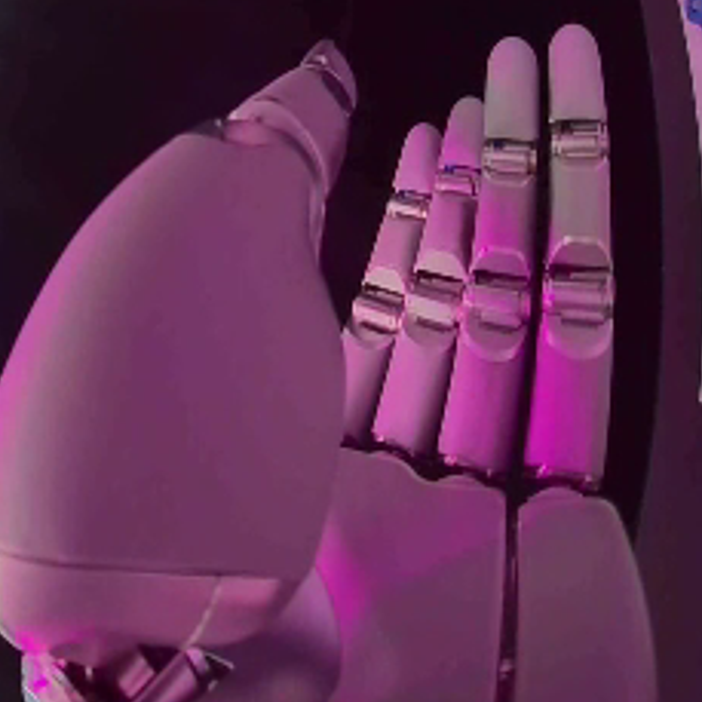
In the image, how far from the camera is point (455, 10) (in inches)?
22.37

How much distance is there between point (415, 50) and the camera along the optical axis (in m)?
0.582

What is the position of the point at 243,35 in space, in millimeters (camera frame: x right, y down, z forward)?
(-189, -453, 642)

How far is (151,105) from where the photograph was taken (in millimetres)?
674

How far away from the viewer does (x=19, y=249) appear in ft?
2.392

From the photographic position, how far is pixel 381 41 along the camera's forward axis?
606 millimetres

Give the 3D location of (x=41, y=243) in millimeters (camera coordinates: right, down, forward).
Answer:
(-655, -148, 720)

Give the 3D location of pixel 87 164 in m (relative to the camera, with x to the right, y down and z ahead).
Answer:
(-0.536, -0.282, 0.699)

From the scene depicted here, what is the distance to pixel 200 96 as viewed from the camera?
65.8cm

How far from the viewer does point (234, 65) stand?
64.6 cm

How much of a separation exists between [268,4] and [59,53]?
0.551m

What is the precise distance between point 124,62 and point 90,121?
4.92 inches

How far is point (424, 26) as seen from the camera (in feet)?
1.910

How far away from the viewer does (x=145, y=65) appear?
67.4cm
